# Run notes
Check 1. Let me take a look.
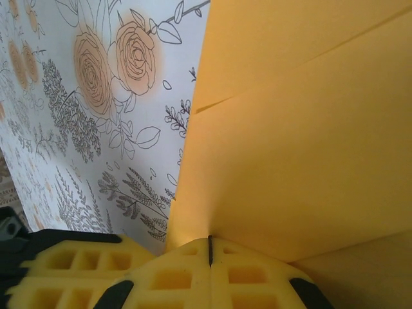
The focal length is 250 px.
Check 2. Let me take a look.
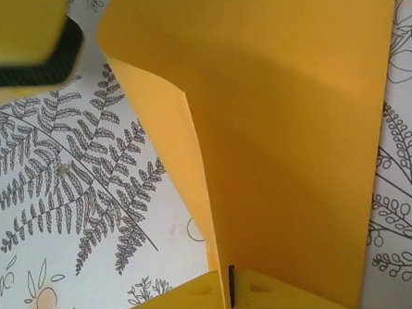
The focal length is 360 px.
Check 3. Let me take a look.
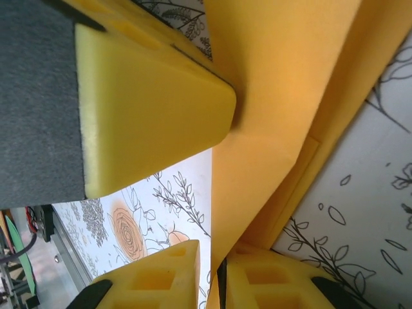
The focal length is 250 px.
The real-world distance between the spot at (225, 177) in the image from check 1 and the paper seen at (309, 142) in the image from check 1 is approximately 1 inch.
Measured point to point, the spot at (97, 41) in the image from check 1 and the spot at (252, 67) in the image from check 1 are 3 inches apart.
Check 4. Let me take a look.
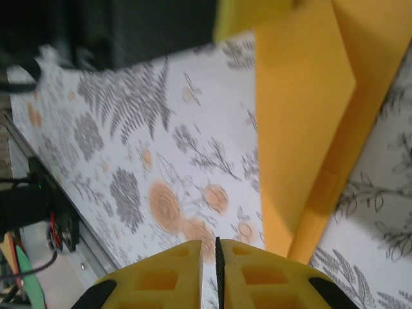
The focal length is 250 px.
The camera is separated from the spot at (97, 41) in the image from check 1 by 4 inches.
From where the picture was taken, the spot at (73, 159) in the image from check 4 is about 12 inches away.
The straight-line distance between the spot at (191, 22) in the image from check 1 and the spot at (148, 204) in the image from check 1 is 3 inches.
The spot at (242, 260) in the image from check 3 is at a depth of 3 inches.
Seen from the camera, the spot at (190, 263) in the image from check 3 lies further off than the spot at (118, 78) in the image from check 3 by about 1 inch.
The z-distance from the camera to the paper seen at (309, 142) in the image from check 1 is 2 inches.
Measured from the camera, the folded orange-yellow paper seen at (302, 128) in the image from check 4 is 4 inches away.
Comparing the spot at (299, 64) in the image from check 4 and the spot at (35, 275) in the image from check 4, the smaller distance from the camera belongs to the spot at (299, 64) in the image from check 4.
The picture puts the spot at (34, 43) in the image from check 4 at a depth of 3 inches.
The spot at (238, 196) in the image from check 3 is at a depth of 3 inches.
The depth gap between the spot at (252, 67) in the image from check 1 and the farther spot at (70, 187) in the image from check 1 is 6 inches.
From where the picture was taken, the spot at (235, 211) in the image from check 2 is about 4 inches away.
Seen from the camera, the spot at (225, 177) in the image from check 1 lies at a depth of 3 inches.
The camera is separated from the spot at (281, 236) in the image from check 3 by 3 inches.
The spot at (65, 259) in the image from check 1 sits 4 inches from the camera.
